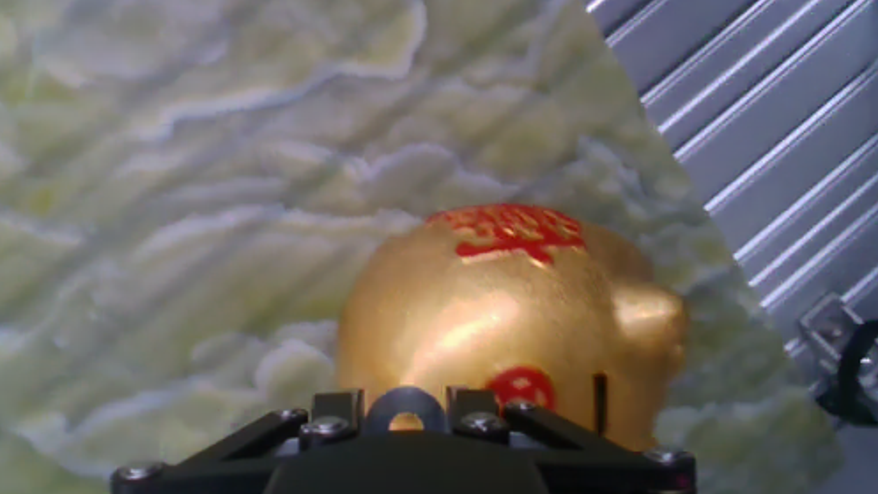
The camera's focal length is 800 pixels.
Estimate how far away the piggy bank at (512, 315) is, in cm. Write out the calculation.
Real size ~ 13.8 cm
Edges: (355, 287), (684, 346)
Size in the image = sqrt((684 - 355)**2 + (346 - 287)**2) = 334 px
Depth = focal length * real size / size in the image = 800 * 13.8 / 334 = 33.1 cm
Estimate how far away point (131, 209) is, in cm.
35.9
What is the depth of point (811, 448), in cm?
52.4
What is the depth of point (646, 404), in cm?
33.0
